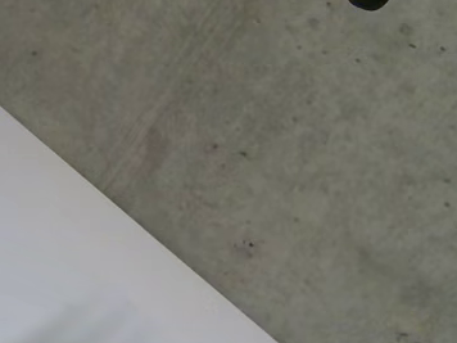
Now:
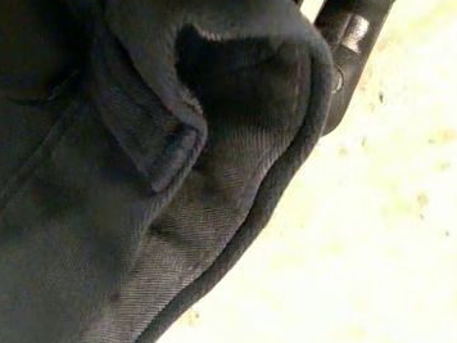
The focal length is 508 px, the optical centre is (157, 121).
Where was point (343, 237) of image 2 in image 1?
[351, 99]
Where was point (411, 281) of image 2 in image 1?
[432, 108]
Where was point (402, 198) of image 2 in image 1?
[388, 37]
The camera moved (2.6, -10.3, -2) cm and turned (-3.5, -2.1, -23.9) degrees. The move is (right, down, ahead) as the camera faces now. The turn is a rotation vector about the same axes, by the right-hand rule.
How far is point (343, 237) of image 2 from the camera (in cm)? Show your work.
Match in image 1: (351, 99)
Lens distortion: small
With the camera's turn undone = (351, 99) rotated by (3.5, 2.1, 23.9) degrees = (371, 154)
Parallax in y = 154 - 237 = -83 px
Pixels from centre = 154 - 121 = 33 px
Depth = (focal length * move down - pixels from centre * move ahead) / parallax = (508 * (-10.3) - 33 * (-2)) / (-83) = (-5232.4 - (-66)) / (-83) = -5166.4 / (-83) = 62.2 cm
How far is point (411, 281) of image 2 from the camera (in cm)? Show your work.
Match in image 1: (432, 108)
Lens distortion: small
With the camera's turn undone = (432, 108) rotated by (3.5, 2.1, 23.9) degrees = (443, 196)
Parallax in y = 196 - 281 = -85 px
Pixels from centre = 196 - 121 = 75 px
Depth = (focal length * move down - pixels from centre * move ahead) / parallax = (508 * (-10.3) - 75 * (-2)) / (-85) = (-5232.4 - (-150)) / (-85) = -5082.4 / (-85) = 59.8 cm
